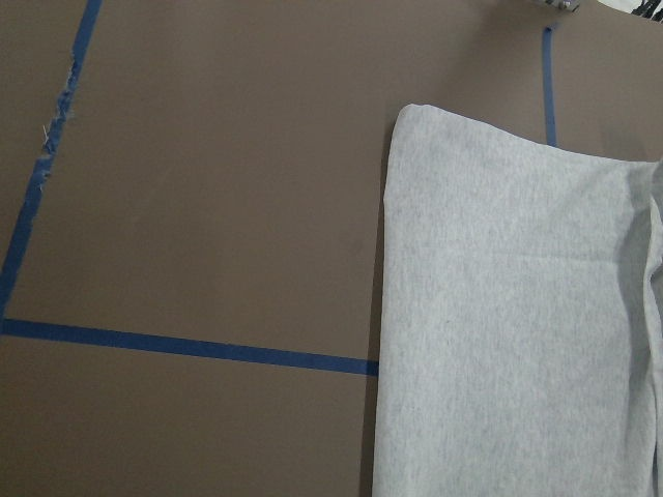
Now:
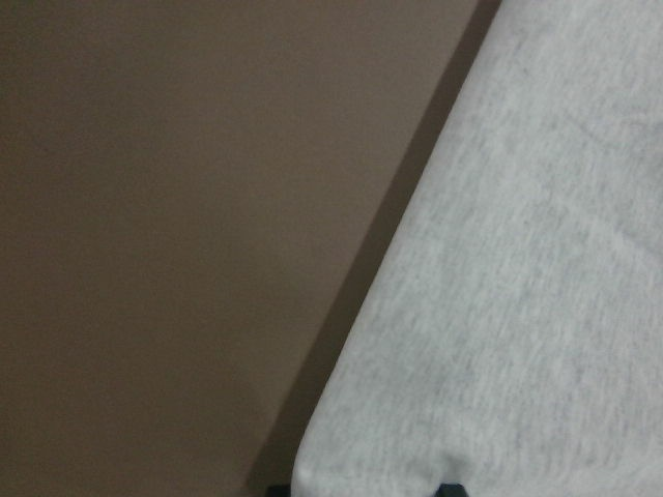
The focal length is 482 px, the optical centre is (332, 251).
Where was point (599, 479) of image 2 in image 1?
out of view
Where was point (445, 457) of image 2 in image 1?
out of view
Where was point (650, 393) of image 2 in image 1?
out of view
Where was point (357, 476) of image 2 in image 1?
out of view
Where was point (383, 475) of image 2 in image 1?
out of view
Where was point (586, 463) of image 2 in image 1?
out of view
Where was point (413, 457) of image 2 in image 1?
out of view
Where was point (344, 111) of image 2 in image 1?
out of view
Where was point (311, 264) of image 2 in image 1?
out of view
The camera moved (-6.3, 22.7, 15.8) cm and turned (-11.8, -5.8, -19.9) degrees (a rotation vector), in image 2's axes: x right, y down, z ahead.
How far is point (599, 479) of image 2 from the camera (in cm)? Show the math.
In image 1: out of view, so can't triangulate
Depth ≈ 17.6 cm
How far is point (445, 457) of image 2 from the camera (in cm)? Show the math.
In image 1: out of view, so can't triangulate
Depth ≈ 16.0 cm
